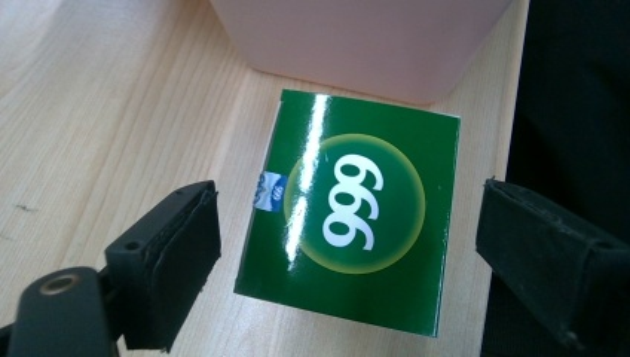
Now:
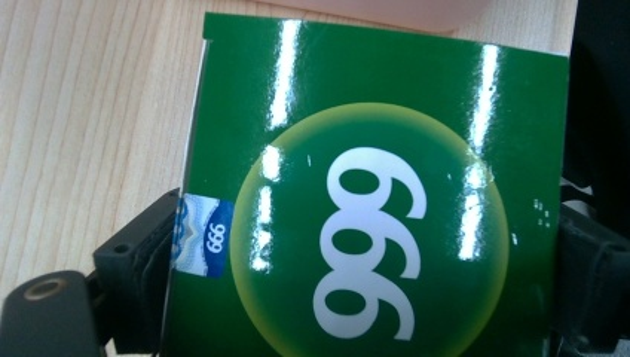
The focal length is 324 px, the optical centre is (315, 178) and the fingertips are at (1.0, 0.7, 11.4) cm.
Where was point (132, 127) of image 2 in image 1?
[213, 153]
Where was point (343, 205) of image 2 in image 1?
[341, 181]
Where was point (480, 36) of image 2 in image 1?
[450, 108]
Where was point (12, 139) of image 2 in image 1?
[137, 156]
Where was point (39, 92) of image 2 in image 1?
[158, 128]
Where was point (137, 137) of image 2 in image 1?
[215, 160]
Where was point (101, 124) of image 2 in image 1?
[194, 150]
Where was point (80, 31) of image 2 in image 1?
[189, 93]
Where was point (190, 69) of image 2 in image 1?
[255, 118]
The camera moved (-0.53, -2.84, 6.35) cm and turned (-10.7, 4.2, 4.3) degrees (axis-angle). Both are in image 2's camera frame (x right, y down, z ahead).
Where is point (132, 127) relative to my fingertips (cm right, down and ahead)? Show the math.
In image 1: (213, 153)
Lens distortion: small
With the camera's turn undone = (213, 153) rotated by (10.7, -4.2, -4.3) degrees = (178, 98)
Parallax in x = 178 - 132 = 46 px
Pixels from centre = 178 - 315 = -137 px
Depth = (focal length * move right - pixels from centre * move ahead) / parallax = (324 * (-0.53) - (-137) * 6.35) / 46 = (-171.72 - (-869.95)) / 46 = 698.23 / 46 = 15.2 cm
Right of the camera = (x - centre x) * depth / focal length = (132 - 315) * 15.2 / 324 = -8.6 cm
Down from the camera = (y - centre y) * depth / focal length = (127 - 178) * 15.2 / 324 = -2.4 cm
Offset = (right, down, depth) - fingertips = (-8.6, -2.4, 15.2) - (1.0, 0.7, 11.4) = (-9.6, -3.1, 3.8) cm
Between the fingers? no
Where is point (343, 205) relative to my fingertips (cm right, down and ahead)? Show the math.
In image 1: (341, 181)
Lens distortion: small
With the camera's turn undone = (341, 181) rotated by (10.7, -4.2, -4.3) degrees = (315, 119)
Parallax in y = 119 - 205 = -86 px
Pixels from centre = 119 - 178 = -59 px
Depth = (focal length * move down - pixels from centre * move ahead) / parallax = (324 * (-2.84) - (-59) * 6.35) / (-86) = (-920.16 - (-374.65)) / (-86) = -545.51 / (-86) = 6.3 cm
Right of the camera = (x - centre x) * depth / focal length = (343 - 315) * 6.3 / 324 = 0.5 cm
Down from the camera = (y - centre y) * depth / focal length = (205 - 178) * 6.3 / 324 = 0.5 cm
Offset = (right, down, depth) - fingertips = (0.5, 0.5, 6.3) - (1.0, 0.7, 11.4) = (-0.5, -0.2, -5.1) cm
Between the fingers? maybe
